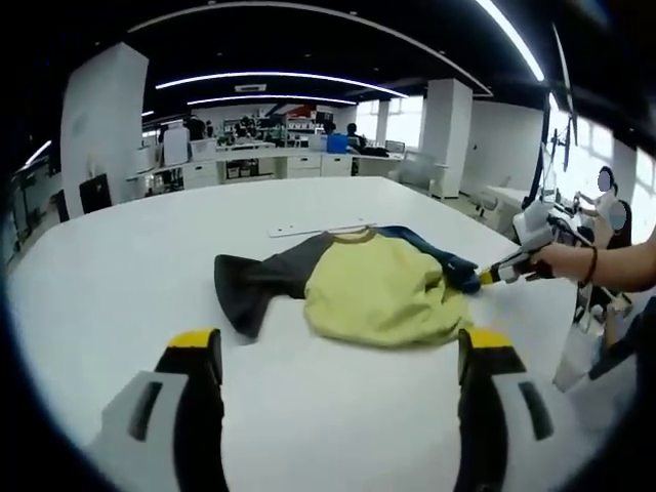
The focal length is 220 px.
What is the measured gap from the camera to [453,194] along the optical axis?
4.122 meters

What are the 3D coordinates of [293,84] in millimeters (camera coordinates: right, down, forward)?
(-1173, -4165, 4547)

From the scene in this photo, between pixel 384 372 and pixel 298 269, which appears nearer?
pixel 384 372

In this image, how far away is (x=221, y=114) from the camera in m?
4.719

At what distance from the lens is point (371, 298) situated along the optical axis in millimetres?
324

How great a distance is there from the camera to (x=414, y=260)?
39.5cm

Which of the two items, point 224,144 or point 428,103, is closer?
point 428,103

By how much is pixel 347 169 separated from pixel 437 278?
7.843ft

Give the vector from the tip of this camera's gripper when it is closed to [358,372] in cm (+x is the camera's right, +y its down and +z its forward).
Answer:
(2.6, 10.2, 9.5)

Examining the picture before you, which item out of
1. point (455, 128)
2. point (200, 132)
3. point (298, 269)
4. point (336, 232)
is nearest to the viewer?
point (298, 269)

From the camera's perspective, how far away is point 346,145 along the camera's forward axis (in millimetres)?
2502

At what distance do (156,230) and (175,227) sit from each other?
7.7 cm

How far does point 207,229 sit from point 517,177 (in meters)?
5.013

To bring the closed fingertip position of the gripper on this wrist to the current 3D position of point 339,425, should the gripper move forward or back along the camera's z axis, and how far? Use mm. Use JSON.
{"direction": "forward", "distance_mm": 34}

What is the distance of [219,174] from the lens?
2007mm

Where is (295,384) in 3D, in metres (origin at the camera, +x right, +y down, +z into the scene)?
(-0.047, 0.159, 0.199)

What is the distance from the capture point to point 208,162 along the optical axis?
1778 millimetres

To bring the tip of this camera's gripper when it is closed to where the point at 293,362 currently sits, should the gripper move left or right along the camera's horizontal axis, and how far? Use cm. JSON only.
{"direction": "left", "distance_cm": 5.0}

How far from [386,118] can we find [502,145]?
3303mm

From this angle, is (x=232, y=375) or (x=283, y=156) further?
(x=283, y=156)

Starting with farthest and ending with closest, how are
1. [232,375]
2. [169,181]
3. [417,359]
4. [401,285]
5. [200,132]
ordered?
1. [200,132]
2. [169,181]
3. [401,285]
4. [417,359]
5. [232,375]

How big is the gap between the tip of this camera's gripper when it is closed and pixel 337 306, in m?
0.186

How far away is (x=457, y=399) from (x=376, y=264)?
0.281m

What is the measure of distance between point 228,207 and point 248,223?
180mm

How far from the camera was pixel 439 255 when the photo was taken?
1.283ft

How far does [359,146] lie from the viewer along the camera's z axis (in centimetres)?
267.6

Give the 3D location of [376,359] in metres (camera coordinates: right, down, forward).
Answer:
(0.048, 0.144, 0.235)
